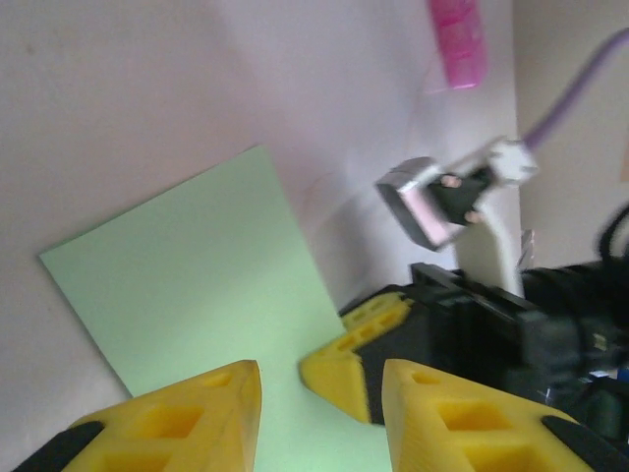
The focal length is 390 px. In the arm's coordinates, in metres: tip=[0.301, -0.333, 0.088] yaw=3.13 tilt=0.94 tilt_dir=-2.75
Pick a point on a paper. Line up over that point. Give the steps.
Paper: pixel (187, 284)
Spot straight below the gripper: (152, 314)
Error right in the image ~ 0.015 m
Error up in the image ~ 0.009 m
Image right, in the arm's axes = (cos(yaw), sin(yaw)) = (cos(3.13), sin(3.13)) = (-1.000, 0.012)
Image up, in the arm's axes = (-sin(yaw), cos(yaw)) = (-0.012, -1.000)
Move = error right * image right + error up * image up = 0.015 * (-1.000, 0.012) + 0.009 * (-0.012, -1.000) = (-0.015, -0.009) m
New position = tip + move = (0.301, -0.333) + (-0.015, -0.009) = (0.286, -0.342) m
Distance to move = sqrt((-0.015)**2 + (-0.009)**2) = 0.017 m
Lined up to begin with (within 0.02 m)? 0.017 < 0.02, so yes
